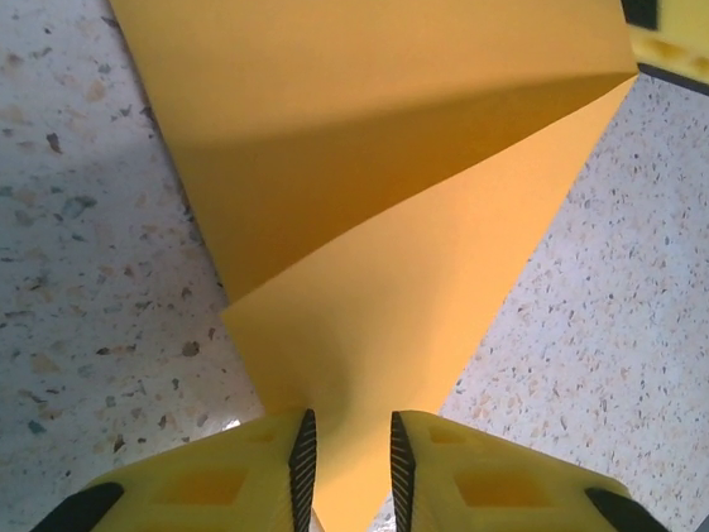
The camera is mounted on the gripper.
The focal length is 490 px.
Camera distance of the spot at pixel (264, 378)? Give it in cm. 12 cm
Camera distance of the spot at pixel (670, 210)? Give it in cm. 21 cm
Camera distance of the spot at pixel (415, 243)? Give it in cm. 12 cm
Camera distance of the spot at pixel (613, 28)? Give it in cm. 12 cm
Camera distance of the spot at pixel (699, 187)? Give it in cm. 23 cm
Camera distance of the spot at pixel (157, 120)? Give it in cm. 10 cm
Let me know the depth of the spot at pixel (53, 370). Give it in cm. 9 cm
